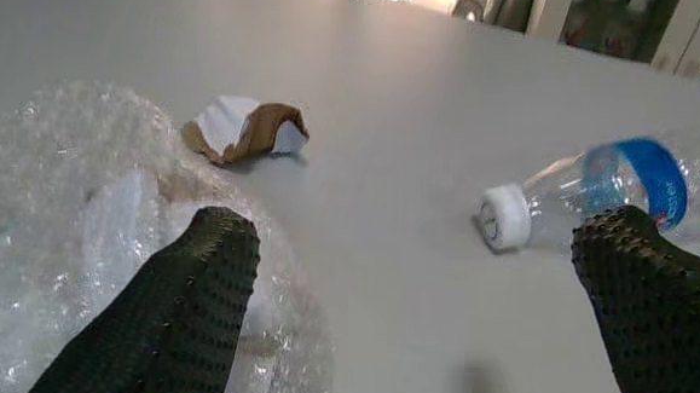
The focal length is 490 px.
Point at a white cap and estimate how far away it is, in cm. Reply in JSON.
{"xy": [503, 213], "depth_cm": 23.4}
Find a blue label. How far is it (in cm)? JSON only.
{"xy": [657, 168], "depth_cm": 22.3}
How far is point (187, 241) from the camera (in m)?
0.082
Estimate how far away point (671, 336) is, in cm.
7.2
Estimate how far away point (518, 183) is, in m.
0.295
